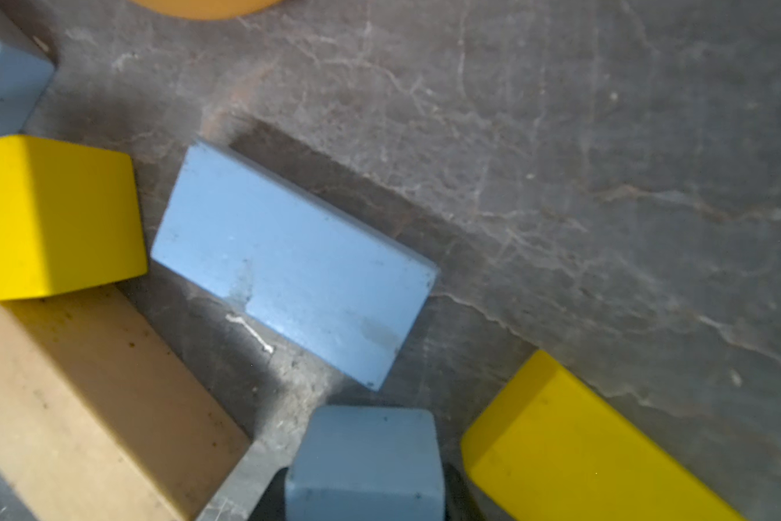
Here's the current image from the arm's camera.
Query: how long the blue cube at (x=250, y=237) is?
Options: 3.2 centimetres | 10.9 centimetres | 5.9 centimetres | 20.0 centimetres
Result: 5.9 centimetres
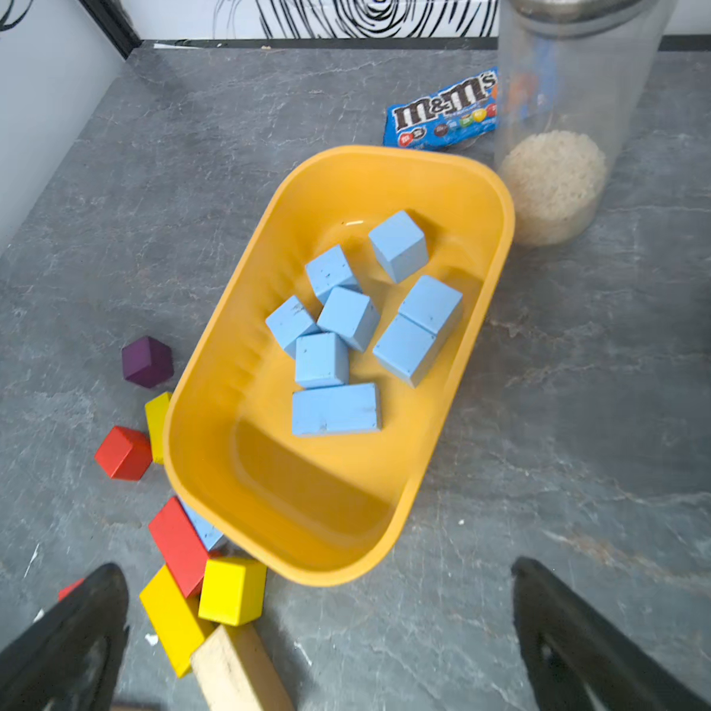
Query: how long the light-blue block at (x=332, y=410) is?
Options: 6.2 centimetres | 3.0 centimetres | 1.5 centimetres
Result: 6.2 centimetres
